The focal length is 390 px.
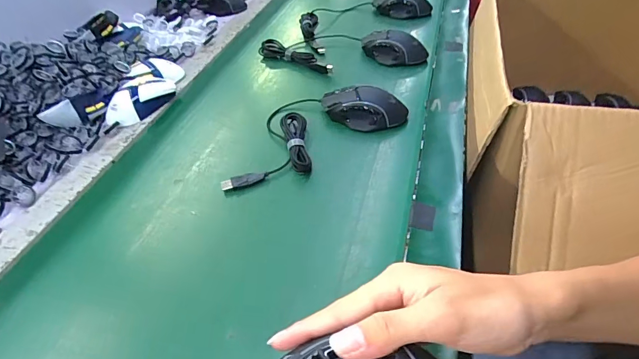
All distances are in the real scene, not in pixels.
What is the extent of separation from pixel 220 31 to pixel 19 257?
0.558 metres

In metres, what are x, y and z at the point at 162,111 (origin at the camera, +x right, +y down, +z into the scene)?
(-0.245, -0.106, 0.599)

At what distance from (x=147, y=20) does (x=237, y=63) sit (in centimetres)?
31.0

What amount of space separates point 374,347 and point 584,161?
32.7 cm

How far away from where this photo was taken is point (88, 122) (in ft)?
1.853

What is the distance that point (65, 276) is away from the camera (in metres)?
0.389

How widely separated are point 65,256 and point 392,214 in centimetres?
35.2

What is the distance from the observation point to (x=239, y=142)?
1.809ft

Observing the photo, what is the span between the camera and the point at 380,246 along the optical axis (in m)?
0.390

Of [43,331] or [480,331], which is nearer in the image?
[480,331]

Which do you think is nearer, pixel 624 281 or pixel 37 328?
pixel 624 281

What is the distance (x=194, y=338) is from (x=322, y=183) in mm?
210

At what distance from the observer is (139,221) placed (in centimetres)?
43.7

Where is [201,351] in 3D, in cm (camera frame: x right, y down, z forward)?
(-10.6, 15.5, 34.6)

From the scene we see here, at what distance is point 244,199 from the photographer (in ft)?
1.456

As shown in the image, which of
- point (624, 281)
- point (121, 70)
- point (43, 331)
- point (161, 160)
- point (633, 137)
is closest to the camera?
point (624, 281)

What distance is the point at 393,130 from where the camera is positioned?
0.517 metres

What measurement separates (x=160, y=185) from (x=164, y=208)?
4.3 centimetres

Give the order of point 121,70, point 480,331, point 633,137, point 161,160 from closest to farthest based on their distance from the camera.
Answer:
point 480,331
point 633,137
point 161,160
point 121,70

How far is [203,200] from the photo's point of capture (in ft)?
1.479

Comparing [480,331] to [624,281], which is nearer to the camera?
[480,331]

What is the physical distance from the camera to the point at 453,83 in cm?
58.2

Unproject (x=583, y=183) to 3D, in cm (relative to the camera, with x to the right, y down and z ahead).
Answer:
(26.9, 0.5, 39.4)
